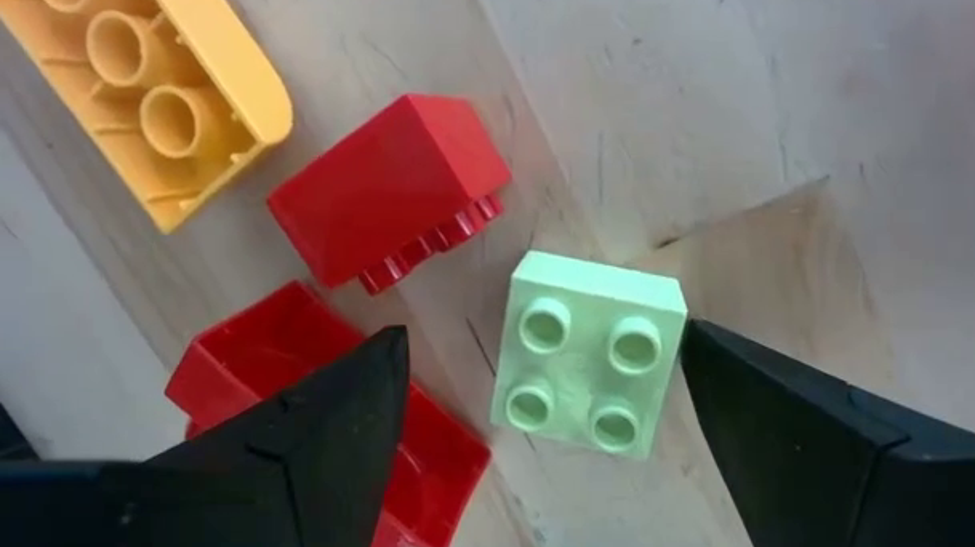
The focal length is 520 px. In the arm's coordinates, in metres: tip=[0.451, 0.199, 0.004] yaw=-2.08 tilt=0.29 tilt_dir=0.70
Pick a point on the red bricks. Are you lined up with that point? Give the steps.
Red bricks: pixel (393, 191)
Where the gripper would land: (561, 355)
Offset right in the picture ≈ -0.024 m
Offset up in the picture ≈ 0.036 m
Picture right, in the arm's axes = (cos(yaw), sin(yaw)) = (cos(-2.08), sin(-2.08)) = (-0.487, -0.873)
Picture up, in the arm's axes = (-sin(yaw), cos(yaw)) = (0.873, -0.487)
Move = offset right · picture right + offset up · picture up = -0.024 · (-0.487, -0.873) + 0.036 · (0.873, -0.487) = (0.043, 0.003) m
Target = tip + move = (0.451, 0.199) + (0.043, 0.003) = (0.494, 0.202) m
Distance to move = √(0.043² + 0.003²) = 0.043 m
Lined up (within 0.02 m)? 0.043 ≥ 0.02, so no
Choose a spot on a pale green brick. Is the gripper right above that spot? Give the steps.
Pale green brick: pixel (585, 373)
Where the gripper would land: (561, 355)
Offset right in the picture ≈ 0.007 m
Offset up in the picture ≈ 0.003 m
Picture right, in the arm's axes = (cos(yaw), sin(yaw)) = (cos(-2.08), sin(-2.08)) = (-0.487, -0.873)
Picture up, in the arm's axes = (-sin(yaw), cos(yaw)) = (0.873, -0.487)
Move = offset right · picture right + offset up · picture up = 0.007 · (-0.487, -0.873) + 0.003 · (0.873, -0.487) = (-0.001, -0.008) m
Target = tip + move = (0.451, 0.199) + (-0.001, -0.008) = (0.450, 0.191) m
Distance to move = √((-0.001)² + (-0.008)²) = 0.008 m
Lined up (within 0.02 m)? 0.008 < 0.02, so yes
